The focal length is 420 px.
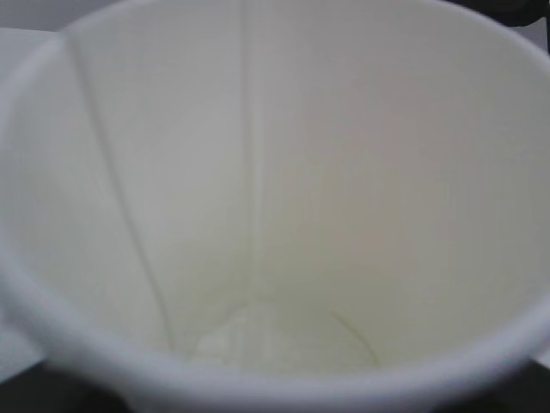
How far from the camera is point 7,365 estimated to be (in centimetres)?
19.0
